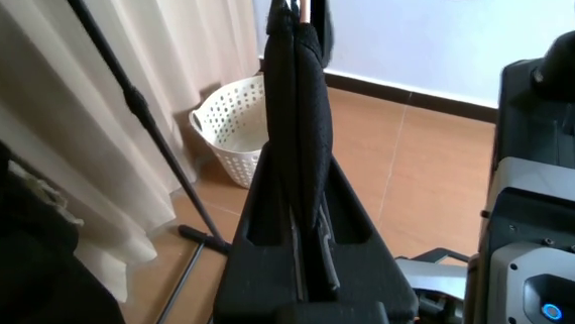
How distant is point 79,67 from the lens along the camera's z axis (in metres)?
0.788

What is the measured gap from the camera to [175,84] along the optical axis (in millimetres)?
1116

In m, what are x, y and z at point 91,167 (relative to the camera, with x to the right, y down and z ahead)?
(-0.550, 0.014, 0.881)

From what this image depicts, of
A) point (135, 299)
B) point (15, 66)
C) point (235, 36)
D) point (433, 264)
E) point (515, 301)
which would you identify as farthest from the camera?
point (235, 36)

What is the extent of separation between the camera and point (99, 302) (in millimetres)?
436

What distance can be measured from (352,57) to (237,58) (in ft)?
1.757

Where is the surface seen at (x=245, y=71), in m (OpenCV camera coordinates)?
(-0.217, -0.465, 1.658)

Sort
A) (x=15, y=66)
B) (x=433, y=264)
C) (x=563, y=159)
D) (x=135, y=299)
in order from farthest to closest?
1. (x=135, y=299)
2. (x=433, y=264)
3. (x=15, y=66)
4. (x=563, y=159)

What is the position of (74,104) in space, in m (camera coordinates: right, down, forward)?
(-0.494, -0.133, 0.724)

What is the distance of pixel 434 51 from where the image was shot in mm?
1350

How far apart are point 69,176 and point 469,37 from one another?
141.6cm

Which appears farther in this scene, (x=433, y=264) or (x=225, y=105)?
(x=225, y=105)

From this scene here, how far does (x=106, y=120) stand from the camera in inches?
34.71

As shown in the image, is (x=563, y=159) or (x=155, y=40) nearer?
(x=563, y=159)

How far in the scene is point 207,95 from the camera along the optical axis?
1377 millimetres

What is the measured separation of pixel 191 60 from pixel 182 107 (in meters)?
0.178

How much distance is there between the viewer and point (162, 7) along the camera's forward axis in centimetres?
95.2

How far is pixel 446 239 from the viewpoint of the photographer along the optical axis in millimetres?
1227

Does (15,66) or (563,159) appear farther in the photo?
(15,66)

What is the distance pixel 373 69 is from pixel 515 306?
132.1 centimetres

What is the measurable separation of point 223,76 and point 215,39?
0.638ft

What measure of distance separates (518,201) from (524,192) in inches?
0.54

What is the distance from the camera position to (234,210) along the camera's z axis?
1334 mm
